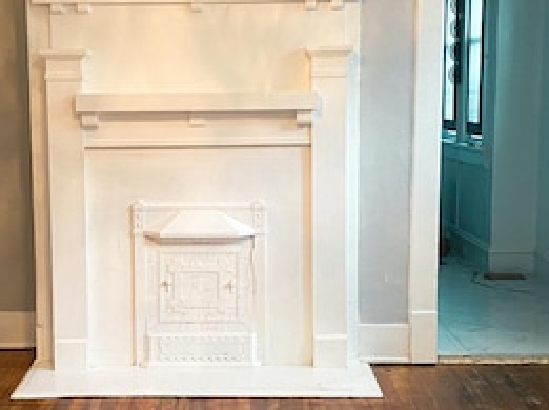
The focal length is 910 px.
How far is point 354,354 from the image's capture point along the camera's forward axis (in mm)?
4237

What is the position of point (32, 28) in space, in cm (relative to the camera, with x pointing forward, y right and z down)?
(398, -107, -78)

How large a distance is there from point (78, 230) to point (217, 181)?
646mm

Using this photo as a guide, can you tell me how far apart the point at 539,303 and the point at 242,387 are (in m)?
2.37

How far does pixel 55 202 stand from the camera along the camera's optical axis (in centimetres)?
396

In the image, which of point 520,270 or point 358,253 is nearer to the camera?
point 358,253

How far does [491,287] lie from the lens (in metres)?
5.93

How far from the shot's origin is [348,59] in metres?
4.02

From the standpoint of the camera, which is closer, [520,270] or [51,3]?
[51,3]

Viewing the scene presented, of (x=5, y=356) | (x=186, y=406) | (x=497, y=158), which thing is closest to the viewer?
(x=186, y=406)

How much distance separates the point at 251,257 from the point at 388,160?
768mm

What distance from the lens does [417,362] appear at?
13.9 ft

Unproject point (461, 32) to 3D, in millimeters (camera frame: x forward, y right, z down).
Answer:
(7305, 1468, -1359)

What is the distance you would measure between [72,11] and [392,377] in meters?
2.14

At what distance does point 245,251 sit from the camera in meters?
4.00

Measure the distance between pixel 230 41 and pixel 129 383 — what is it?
155cm

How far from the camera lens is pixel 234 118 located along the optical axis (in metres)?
3.96

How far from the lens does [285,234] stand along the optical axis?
404 cm

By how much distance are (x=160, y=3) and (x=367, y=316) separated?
5.58ft

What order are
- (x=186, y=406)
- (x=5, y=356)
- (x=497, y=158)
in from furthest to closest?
(x=497, y=158) → (x=5, y=356) → (x=186, y=406)

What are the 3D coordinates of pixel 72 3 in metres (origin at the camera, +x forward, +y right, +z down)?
(3.94, -0.88, -0.88)

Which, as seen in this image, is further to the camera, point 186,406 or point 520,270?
point 520,270

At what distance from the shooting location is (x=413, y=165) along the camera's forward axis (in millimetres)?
4170
